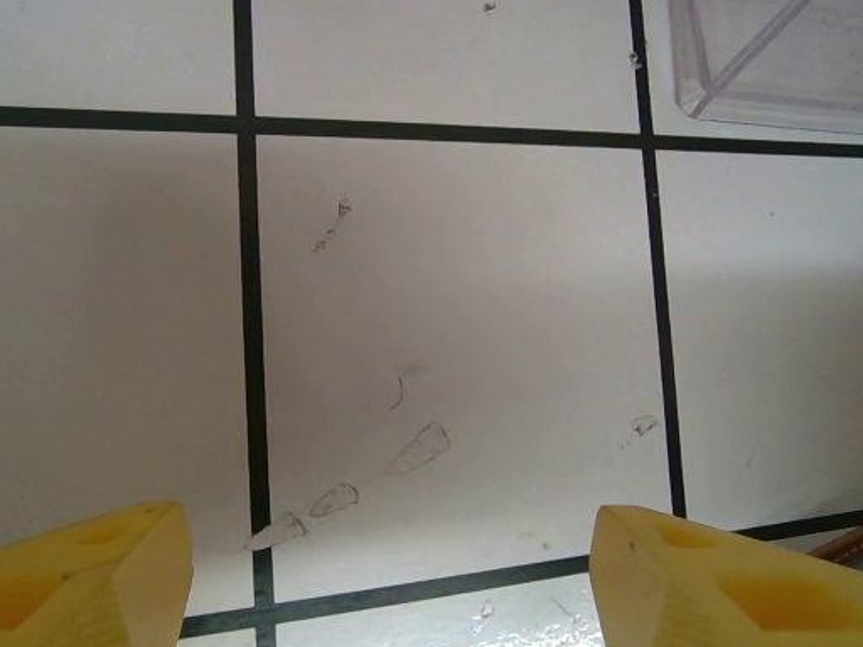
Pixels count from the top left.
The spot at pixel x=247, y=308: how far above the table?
0.0 cm
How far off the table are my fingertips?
4.6 cm
